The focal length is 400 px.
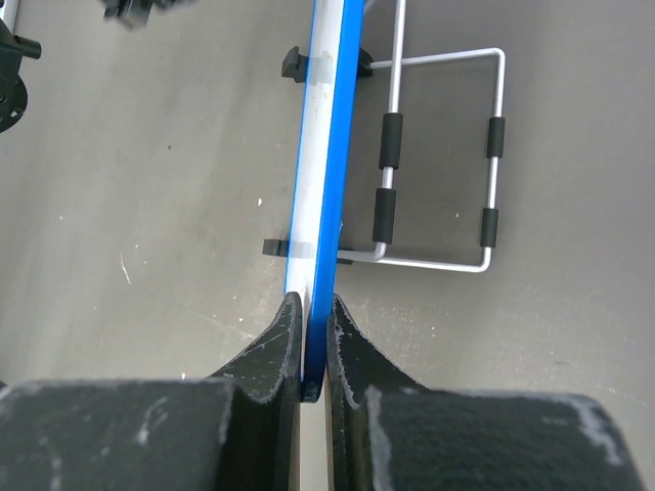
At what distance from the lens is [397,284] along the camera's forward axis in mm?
302

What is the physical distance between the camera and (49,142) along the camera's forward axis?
47.3 centimetres

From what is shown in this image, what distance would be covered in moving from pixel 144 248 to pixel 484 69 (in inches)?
13.68

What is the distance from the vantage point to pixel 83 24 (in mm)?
452

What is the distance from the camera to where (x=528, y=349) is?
26.5 cm

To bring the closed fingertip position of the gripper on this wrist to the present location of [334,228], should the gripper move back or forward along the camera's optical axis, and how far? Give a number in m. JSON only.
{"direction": "back", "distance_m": 0.032}

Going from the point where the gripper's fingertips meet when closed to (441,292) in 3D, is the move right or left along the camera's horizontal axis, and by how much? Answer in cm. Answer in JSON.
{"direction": "right", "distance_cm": 8.6}

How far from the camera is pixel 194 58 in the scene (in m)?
0.385

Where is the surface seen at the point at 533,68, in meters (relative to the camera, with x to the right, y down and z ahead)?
(0.138, -0.121, 0.266)

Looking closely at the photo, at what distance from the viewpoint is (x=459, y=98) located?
0.285 m

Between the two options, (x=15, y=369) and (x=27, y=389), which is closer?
(x=27, y=389)

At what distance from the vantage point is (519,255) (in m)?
0.268

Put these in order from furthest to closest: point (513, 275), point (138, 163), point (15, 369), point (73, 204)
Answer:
point (15, 369) → point (73, 204) → point (138, 163) → point (513, 275)

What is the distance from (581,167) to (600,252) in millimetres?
55

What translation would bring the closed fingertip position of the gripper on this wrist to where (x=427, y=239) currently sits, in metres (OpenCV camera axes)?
(0.077, -0.027, 0.144)

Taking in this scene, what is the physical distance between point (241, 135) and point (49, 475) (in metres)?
0.358

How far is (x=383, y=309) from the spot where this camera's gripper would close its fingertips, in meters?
0.166

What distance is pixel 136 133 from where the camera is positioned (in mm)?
415

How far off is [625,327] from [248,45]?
0.364 metres

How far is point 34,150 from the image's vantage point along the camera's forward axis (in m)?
0.485

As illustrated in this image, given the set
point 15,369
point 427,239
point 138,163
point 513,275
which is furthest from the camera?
point 15,369

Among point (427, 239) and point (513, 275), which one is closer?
point (513, 275)

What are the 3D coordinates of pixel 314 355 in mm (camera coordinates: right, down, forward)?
(-3, 24, 90)

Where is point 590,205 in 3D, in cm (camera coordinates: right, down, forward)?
(16.7, -2.8, 25.2)

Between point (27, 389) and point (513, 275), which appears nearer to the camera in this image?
point (27, 389)

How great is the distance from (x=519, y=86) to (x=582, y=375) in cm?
19.5

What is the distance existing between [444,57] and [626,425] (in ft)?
0.884
